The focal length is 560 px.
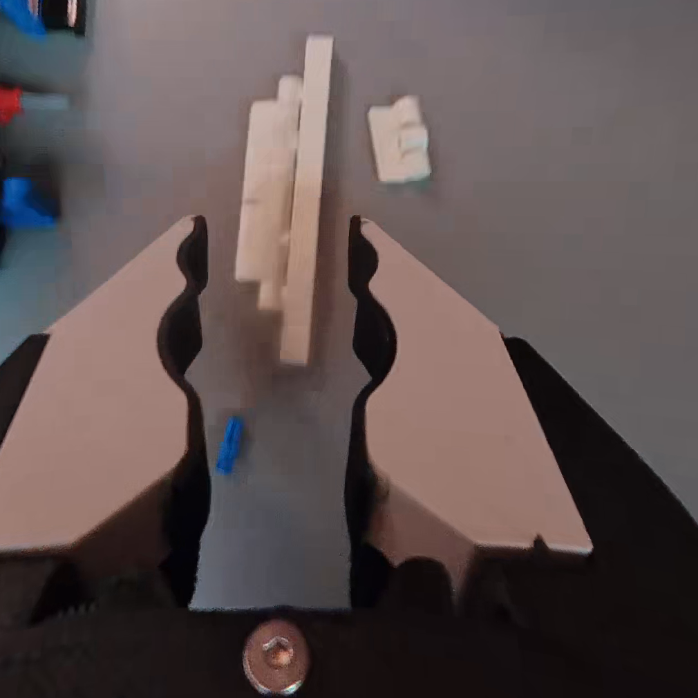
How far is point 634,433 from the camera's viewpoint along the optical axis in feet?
0.583

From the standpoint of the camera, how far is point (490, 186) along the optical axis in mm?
174

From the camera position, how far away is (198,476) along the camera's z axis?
7.1 cm

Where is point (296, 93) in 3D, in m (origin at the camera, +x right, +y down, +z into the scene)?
(-0.017, -0.081, 0.164)

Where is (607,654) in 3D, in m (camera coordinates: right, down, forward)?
(0.024, 0.029, 0.062)

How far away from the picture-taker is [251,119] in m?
0.163

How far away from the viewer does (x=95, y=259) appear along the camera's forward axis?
0.162m

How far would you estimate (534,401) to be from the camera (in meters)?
0.088

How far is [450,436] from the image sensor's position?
8.1cm

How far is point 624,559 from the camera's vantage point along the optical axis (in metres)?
0.070

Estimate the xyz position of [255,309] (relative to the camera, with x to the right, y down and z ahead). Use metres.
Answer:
(-0.030, -0.013, 0.167)

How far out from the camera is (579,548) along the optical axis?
71 millimetres
